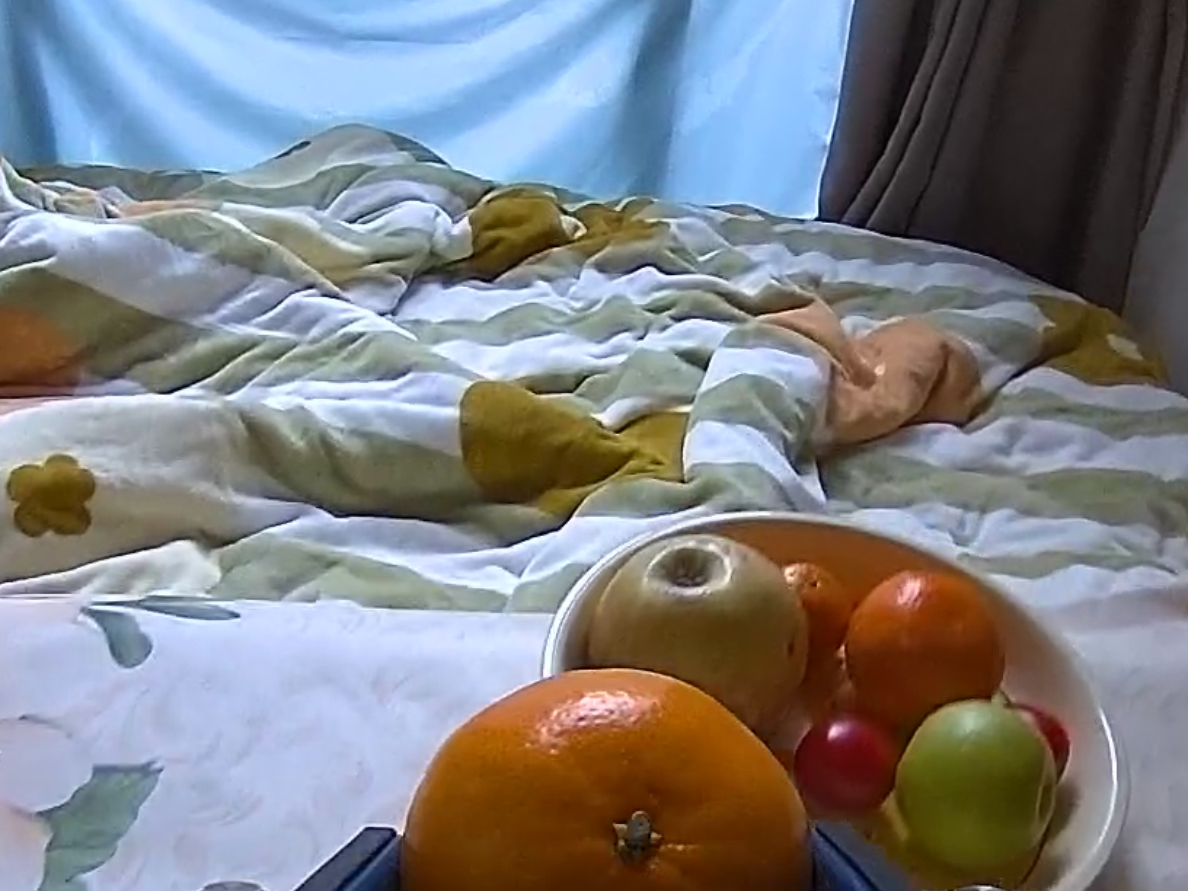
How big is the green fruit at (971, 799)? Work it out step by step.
True size ≈ 5.2 cm
Opposite edges: (948, 868), (1006, 703)
Apparent size = √((1006 - 948)² + (868 - 703)²) = 175 px
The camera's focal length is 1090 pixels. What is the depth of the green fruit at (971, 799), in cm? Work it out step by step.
Depth = focal length × true size / apparent size = 1090 × 5.2 / 175 = 32.4 cm
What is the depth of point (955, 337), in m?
0.984
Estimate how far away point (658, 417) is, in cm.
86.5
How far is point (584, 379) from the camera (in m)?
0.917
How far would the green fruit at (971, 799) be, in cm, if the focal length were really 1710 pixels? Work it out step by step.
Depth = focal length × true size / apparent size = 1710 × 5.2 / 175 = 50.8 cm
